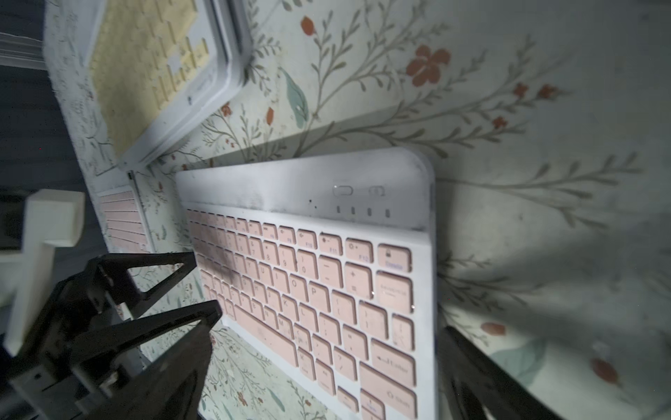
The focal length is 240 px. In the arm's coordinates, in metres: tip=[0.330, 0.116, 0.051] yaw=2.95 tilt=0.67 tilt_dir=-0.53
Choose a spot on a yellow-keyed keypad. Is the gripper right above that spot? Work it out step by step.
Yellow-keyed keypad: pixel (143, 32)
Going straight down, the gripper lands at: (360, 303)
Error right in the image ≈ -0.174 m
Error up in the image ≈ 0.143 m
Image right, in the arm's axes = (cos(yaw), sin(yaw)) = (cos(2.95), sin(2.95)) = (-0.982, 0.190)
Image up, in the arm's axes = (-sin(yaw), cos(yaw)) = (-0.190, -0.982)
Move = error right × image right + error up × image up = -0.174 × (-0.982, 0.190) + 0.143 × (-0.190, -0.982) = (0.144, -0.173) m
Target = tip + move = (0.330, 0.116) + (0.144, -0.173) = (0.474, -0.057) m
Length of the move = √(0.144² + (-0.173)²) = 0.225 m
Lined up (within 0.02 m)? 0.225 ≥ 0.02, so no
